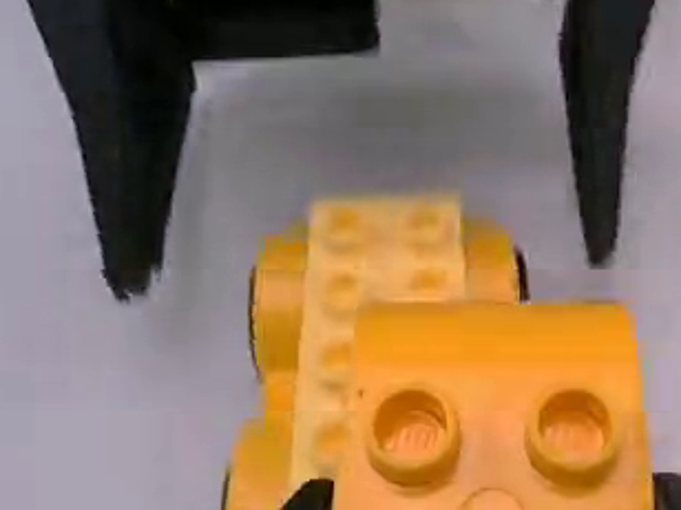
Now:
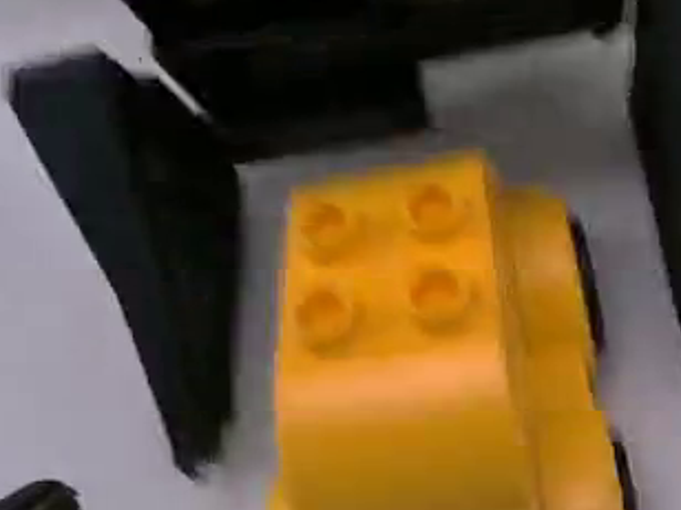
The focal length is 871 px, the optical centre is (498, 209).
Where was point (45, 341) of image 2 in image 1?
out of view
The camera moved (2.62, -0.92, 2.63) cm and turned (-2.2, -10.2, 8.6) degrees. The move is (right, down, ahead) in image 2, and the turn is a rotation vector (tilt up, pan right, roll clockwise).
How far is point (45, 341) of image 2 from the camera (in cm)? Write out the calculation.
Match in image 1: out of view, so can't triangulate
Estimated depth ≈ 21.3 cm
